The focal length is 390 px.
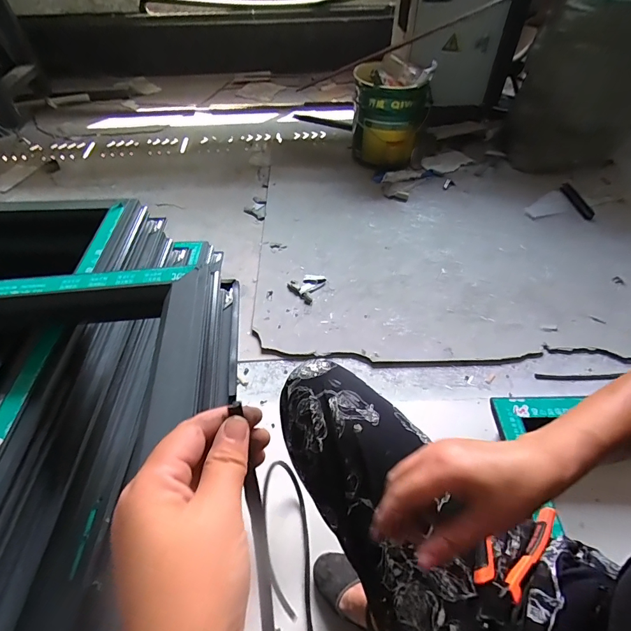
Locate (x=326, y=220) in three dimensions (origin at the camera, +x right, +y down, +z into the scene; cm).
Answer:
(4.2, -35.9, 146.4)

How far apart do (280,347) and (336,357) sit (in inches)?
6.13

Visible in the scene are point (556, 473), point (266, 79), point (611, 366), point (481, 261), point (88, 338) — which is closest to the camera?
point (556, 473)

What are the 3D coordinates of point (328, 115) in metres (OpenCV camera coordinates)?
(0.068, -1.036, 2.008)

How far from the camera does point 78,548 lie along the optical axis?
415 millimetres

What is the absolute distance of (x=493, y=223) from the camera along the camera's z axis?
4.617 feet

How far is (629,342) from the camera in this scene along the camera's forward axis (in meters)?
1.060

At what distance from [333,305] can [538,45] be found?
0.981 metres

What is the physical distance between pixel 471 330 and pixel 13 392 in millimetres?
1031

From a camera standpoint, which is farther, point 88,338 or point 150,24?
point 150,24

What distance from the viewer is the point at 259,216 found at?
150.0 cm

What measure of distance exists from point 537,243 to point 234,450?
1.411 metres

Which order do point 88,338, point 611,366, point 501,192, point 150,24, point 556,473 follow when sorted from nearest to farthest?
point 556,473 < point 88,338 < point 611,366 < point 501,192 < point 150,24

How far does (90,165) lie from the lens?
177.8 cm

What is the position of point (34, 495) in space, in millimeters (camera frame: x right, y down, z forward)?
(-280, 180, 388)

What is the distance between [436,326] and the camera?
111.5cm

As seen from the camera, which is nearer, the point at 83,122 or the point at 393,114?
the point at 393,114

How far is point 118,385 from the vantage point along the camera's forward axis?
1.662 feet

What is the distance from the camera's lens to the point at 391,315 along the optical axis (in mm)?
1149

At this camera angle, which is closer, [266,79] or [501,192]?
[501,192]

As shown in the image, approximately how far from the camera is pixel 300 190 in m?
1.602

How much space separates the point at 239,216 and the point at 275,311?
55.7 centimetres

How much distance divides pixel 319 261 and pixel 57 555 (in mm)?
1069
